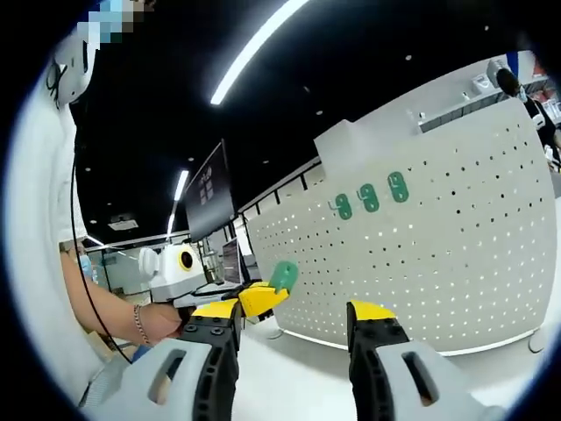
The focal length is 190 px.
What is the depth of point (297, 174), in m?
4.207
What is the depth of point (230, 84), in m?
1.426
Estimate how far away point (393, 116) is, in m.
2.161
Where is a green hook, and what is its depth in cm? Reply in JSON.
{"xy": [283, 276], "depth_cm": 18.3}
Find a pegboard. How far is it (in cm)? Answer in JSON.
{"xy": [438, 254], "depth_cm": 19.7}
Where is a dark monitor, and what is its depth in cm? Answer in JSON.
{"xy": [210, 189], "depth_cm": 81.8}
